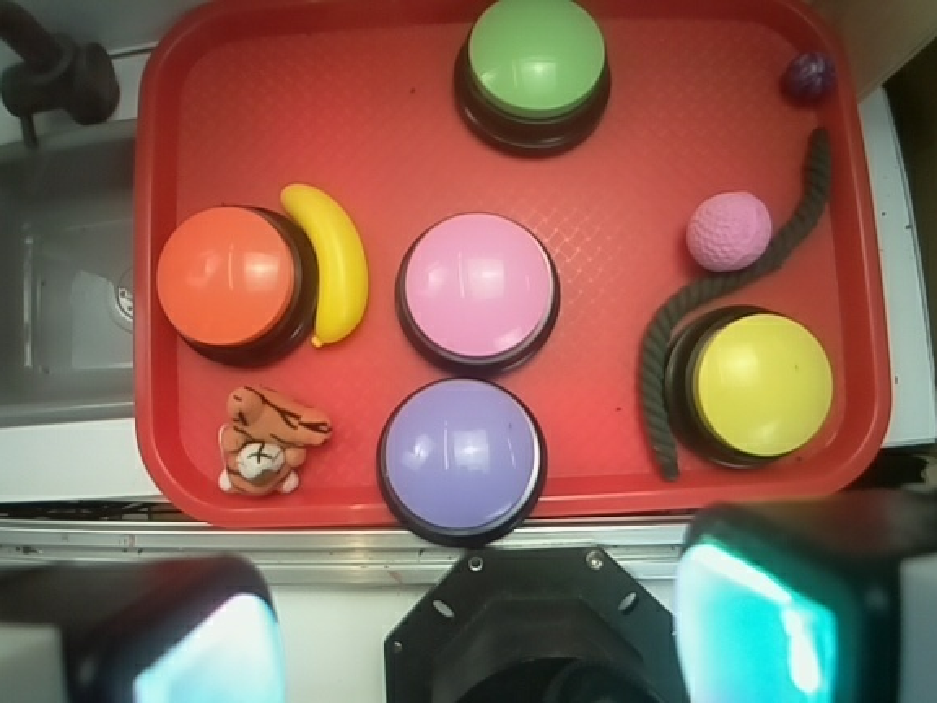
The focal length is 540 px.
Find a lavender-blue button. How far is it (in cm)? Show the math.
Position in the image: (459, 458)
Edge pixels: (379, 461), (542, 461)
Span in the image = 542 - 379 = 163 px
Real span ≈ 7.8 cm
Depth = focal length · real span / span in the image = 540 · 7.8 / 163 = 25.8 cm
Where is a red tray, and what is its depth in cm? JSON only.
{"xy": [187, 113], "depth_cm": 29.9}
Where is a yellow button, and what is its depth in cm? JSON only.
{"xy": [762, 381], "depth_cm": 25.7}
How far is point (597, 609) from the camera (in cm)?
26.3
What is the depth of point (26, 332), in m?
0.291
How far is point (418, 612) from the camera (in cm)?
26.5
